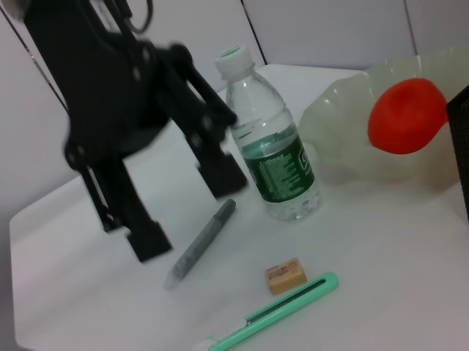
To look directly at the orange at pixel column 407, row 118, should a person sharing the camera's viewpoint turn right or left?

Right

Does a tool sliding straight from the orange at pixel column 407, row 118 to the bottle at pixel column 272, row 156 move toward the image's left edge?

Yes

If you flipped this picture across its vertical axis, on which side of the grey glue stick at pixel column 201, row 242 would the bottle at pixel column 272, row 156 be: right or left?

Left

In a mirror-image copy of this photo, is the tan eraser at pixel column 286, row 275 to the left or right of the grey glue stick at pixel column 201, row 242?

Left

